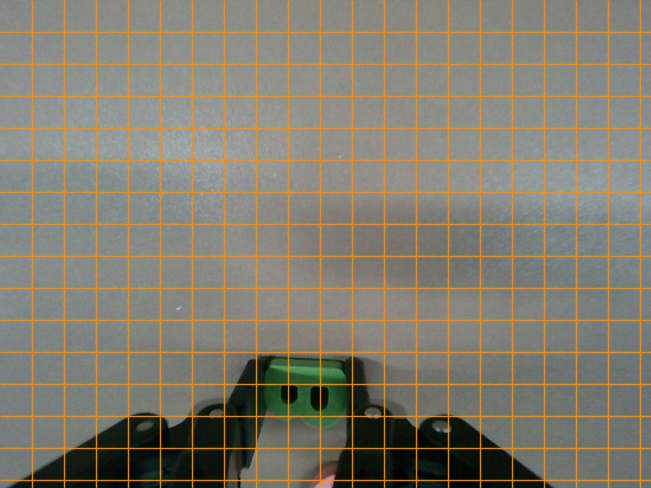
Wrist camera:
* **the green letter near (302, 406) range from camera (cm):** 15
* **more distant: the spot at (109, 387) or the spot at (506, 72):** spot at (109, 387)
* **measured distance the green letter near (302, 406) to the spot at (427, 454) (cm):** 6
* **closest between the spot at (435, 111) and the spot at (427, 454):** spot at (427, 454)
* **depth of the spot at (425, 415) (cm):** 16
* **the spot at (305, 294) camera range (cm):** 16
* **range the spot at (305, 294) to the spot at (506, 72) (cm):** 11
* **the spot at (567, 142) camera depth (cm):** 14
